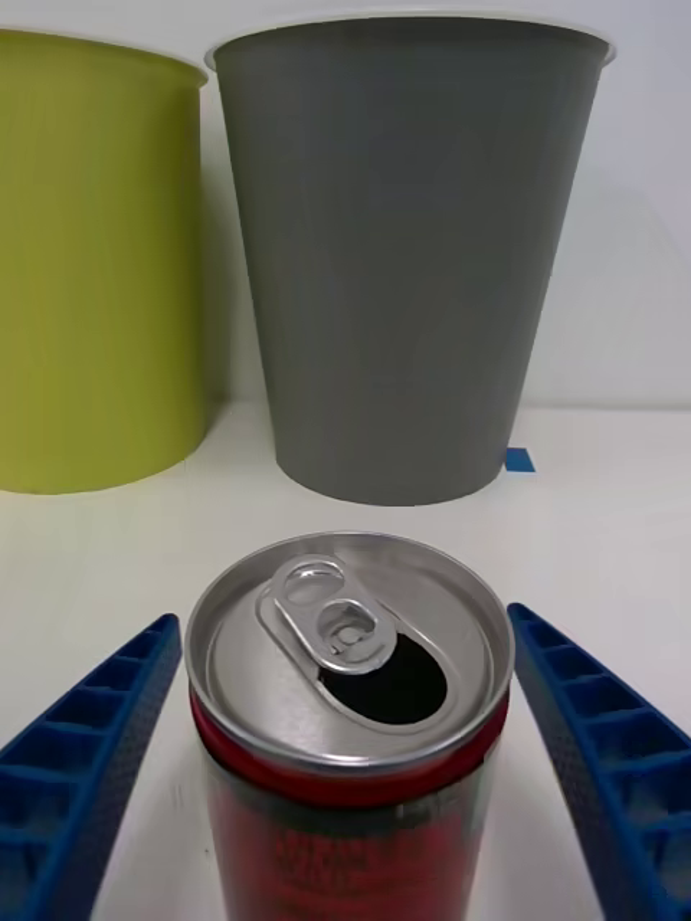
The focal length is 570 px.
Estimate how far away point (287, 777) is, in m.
0.074
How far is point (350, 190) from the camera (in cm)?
24.5
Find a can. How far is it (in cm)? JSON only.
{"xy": [346, 677], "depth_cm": 8.6}
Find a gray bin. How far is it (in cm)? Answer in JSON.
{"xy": [411, 258], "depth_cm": 25.9}
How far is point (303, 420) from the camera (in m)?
0.326
